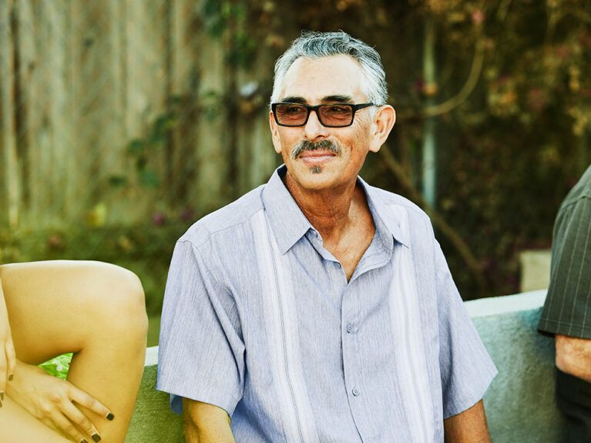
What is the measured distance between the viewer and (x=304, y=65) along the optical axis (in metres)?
2.27

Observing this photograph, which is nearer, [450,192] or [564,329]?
[564,329]

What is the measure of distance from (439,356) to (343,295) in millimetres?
380

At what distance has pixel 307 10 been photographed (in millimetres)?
5377

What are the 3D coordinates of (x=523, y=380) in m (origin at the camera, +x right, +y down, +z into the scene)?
(0.79, 0.55, 3.01)

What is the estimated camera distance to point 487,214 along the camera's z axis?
5.97 metres

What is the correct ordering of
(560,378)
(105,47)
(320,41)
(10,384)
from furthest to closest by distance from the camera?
(105,47) → (560,378) → (320,41) → (10,384)

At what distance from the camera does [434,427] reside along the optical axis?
7.43 feet

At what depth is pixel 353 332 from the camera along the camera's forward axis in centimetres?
221

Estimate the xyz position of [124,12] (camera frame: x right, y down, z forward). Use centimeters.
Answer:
(-94, -114, 489)

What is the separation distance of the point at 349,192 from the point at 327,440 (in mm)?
655

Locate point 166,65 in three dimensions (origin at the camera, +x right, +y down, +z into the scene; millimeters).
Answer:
(-728, -877, 5016)

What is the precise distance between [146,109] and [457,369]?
3.06 meters

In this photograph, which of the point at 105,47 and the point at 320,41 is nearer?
the point at 320,41

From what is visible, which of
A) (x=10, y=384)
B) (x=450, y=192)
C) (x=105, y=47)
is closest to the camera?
(x=10, y=384)

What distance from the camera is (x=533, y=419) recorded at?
3042mm

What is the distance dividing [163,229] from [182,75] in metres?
0.88

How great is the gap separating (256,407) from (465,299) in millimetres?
3976

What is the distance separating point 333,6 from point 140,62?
1261 mm

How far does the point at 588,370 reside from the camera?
260 cm

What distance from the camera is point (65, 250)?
4.81 metres

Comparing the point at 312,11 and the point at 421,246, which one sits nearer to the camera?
the point at 421,246

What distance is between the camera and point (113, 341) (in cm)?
195
